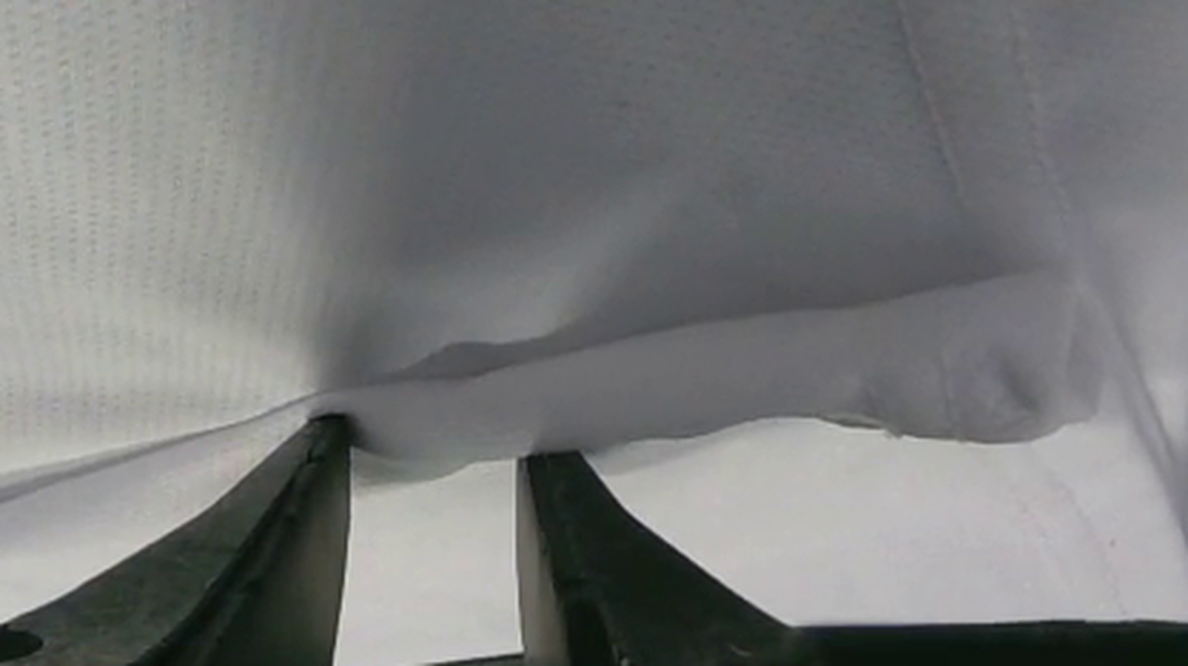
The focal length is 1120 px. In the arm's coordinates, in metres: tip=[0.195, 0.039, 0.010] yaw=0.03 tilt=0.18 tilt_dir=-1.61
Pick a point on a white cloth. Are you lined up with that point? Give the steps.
White cloth: at (109, 49)
Going straight down, the gripper lands at: (430, 437)
Offset right in the picture ≈ -0.022 m
Offset up in the picture ≈ 0.074 m
Picture right, in the arm's axes = (cos(yaw), sin(yaw)) = (cos(0.03), sin(0.03)) = (1.000, 0.030)
Picture up, in the arm's axes = (-sin(yaw), cos(yaw)) = (-0.030, 1.000)
Move = offset right * picture right + offset up * picture up = -0.022 * (1.000, 0.030) + 0.074 * (-0.030, 1.000) = (-0.024, 0.073) m
Target = tip + move = (0.195, 0.039) + (-0.024, 0.073) = (0.171, 0.112) m
Length of the move = sqrt((-0.024)^2 + 0.073^2) = 0.077 m
Lined up (within 0.02 m)? 0.077 >= 0.02, so no
